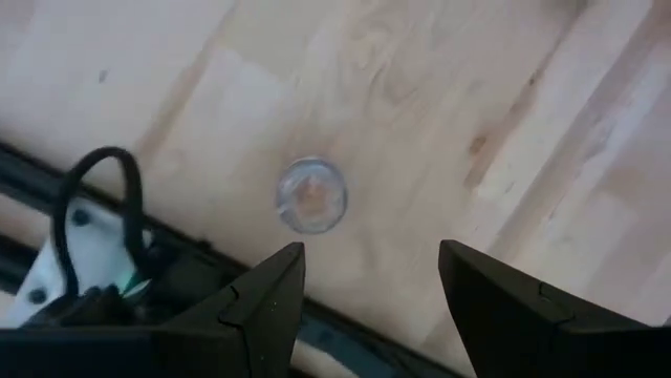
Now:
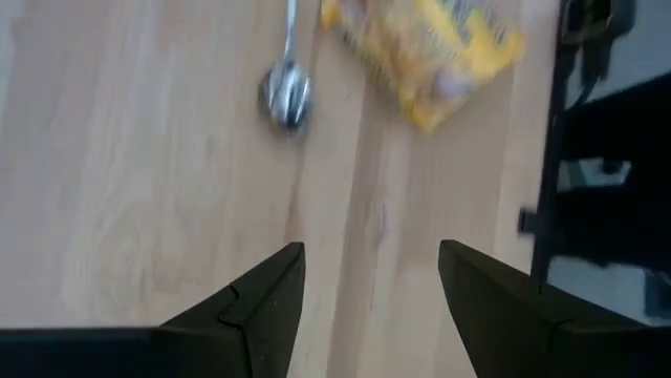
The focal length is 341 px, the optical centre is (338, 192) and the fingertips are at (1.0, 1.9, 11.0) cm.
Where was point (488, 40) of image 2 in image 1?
out of view
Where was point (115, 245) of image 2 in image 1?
[367, 31]
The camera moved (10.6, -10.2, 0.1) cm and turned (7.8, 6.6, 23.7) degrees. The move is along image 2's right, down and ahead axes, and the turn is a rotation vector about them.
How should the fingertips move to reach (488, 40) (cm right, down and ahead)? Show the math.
Same point in image 1: out of view, so can't triangulate
Depth by eye ≈ 25.1 cm
Right of the camera ≈ 11.2 cm
Down from the camera ≈ -11.3 cm
Offset = (right, down, depth) − fingertips = (11.2, -11.3, 25.1) − (1.0, 1.9, 11.0) = (10.2, -13.2, 14.1) cm
Would the fingertips close on that exact spot? no
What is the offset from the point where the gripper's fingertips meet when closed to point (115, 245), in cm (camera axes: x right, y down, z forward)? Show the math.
Same point in image 1: (367, 31)
Lens distortion: small
Corrected for the turn = (367, 31) rotated by (-7.8, -6.6, -23.7) degrees = (273, 92)
Shift in x = 273 − 115 = 158 px
Pixels from centre = 273 − 338 = -65 px
Depth = (focal length × move right − pixels from centre × move ahead) / shift = (341 × 10.6 − (-65) × 0.1) / 158 = (3614.6 − (-6.5)) / 158 = 3621.1 / 158 = 22.9 cm
Right of the camera = (x − centre x) × depth / focal length = (115 − 338) × 22.9 / 341 = -15.0 cm
Down from the camera = (y − centre y) × depth / focal length = (245 − 192) × 22.9 / 341 = 3.6 cm
Offset = (right, down, depth) − fingertips = (-15.0, 3.6, 22.9) − (1.0, 1.9, 11.0) = (-16.0, 1.7, 11.9) cm
Would the fingertips close on that exact spot? no
